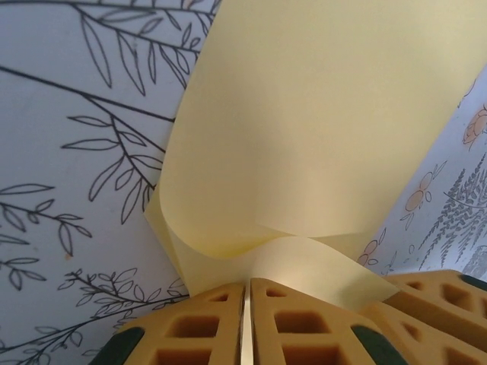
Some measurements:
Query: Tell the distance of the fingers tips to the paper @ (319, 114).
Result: approximately 58 millimetres
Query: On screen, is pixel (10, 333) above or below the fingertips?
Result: below
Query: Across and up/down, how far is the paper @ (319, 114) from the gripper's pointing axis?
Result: right: 19 millimetres, then up: 54 millimetres
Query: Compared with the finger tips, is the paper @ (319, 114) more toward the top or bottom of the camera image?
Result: top
